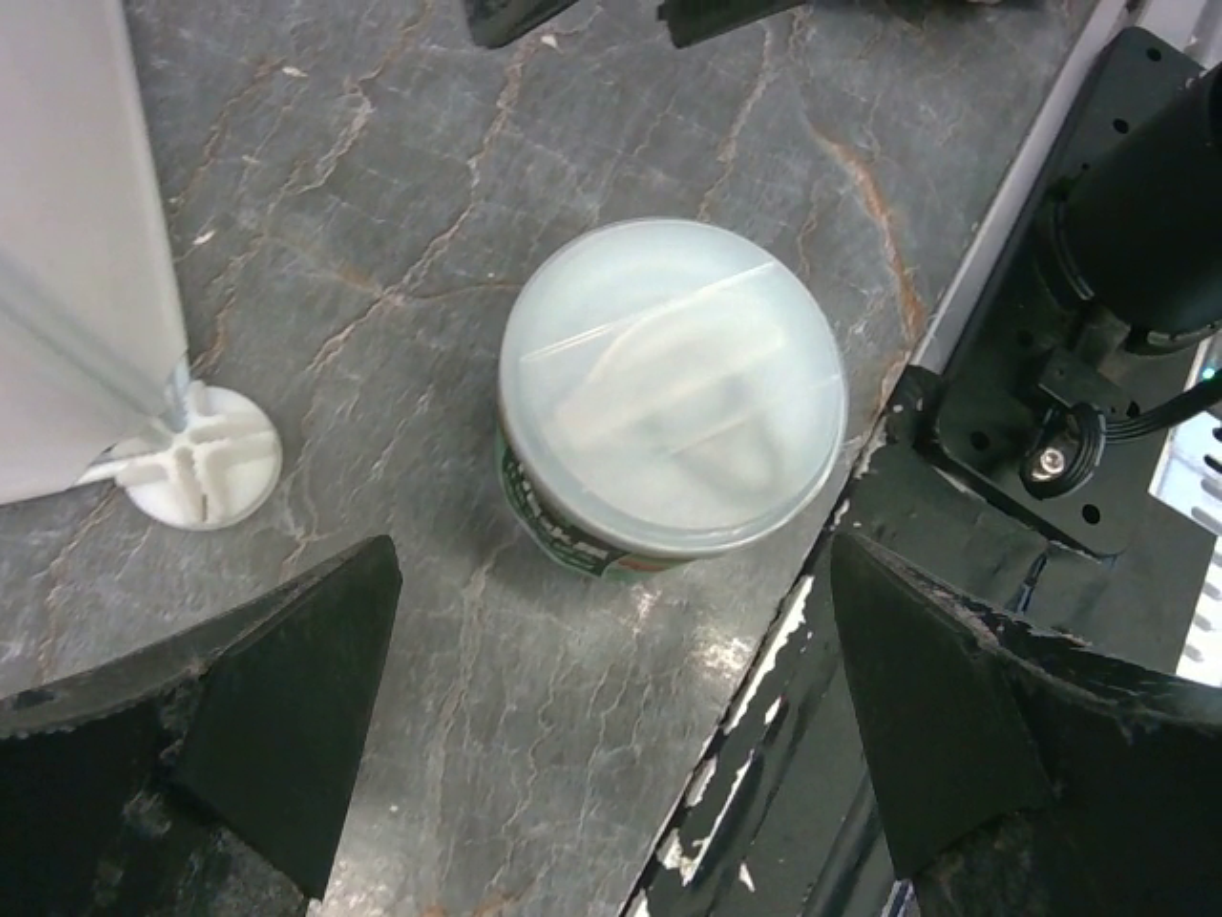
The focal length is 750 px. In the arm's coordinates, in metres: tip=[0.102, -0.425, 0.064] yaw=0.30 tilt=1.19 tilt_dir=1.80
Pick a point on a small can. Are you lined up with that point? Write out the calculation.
Small can: pixel (671, 390)
Spot straight below the gripper: (610, 553)
Error right in the picture ≈ 0.007 m
Error up in the picture ≈ 0.027 m
Picture right, in the arm's axes = (cos(yaw), sin(yaw)) = (cos(0.30), sin(0.30)) = (0.955, 0.296)
Picture up, in the arm's axes = (-sin(yaw), cos(yaw)) = (-0.296, 0.955)
Move = error right · picture right + error up · picture up = 0.007 · (0.955, 0.296) + 0.027 · (-0.296, 0.955) = (-0.001, 0.028) m
New position = tip + move = (0.102, -0.425) + (-0.001, 0.028) = (0.101, -0.397) m
Distance to move = √((-0.001)² + 0.028²) = 0.028 m
Lined up (within 0.02 m)? 0.028 ≥ 0.02, so no
